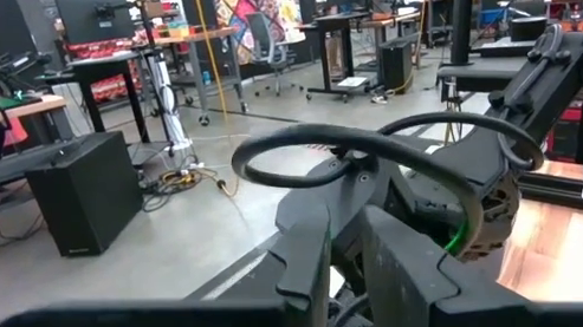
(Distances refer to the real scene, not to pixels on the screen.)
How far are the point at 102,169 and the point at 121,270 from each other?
24.80 inches

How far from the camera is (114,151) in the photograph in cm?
247.8

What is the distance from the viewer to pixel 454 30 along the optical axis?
1.021m

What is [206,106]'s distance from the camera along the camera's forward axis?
455.5cm

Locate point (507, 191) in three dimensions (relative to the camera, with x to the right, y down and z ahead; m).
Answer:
(0.155, 0.020, 0.265)

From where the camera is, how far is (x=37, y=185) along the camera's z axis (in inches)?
82.26

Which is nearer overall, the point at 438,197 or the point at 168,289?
the point at 438,197

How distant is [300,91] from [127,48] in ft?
7.771

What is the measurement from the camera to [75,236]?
2215 mm

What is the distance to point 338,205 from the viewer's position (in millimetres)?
214

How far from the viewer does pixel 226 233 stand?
7.557ft

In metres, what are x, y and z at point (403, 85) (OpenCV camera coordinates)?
(1.321, -0.916, 4.411)

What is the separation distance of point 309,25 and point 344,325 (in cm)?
469.7

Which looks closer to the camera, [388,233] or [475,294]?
[475,294]

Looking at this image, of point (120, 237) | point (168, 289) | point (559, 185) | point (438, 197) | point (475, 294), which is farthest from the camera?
point (120, 237)

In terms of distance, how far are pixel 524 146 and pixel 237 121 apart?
4.203 m

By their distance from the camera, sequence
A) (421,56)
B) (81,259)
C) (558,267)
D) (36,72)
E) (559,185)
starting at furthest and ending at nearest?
1. (421,56)
2. (36,72)
3. (81,259)
4. (559,185)
5. (558,267)

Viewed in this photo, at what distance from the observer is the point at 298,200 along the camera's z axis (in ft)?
0.772

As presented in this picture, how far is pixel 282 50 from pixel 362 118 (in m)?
2.026

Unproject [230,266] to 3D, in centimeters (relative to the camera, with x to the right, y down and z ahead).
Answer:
(-31.4, 52.9, 200.3)

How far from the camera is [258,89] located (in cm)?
547.0

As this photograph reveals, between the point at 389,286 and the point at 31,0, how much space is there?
5324mm

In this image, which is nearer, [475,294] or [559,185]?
[475,294]
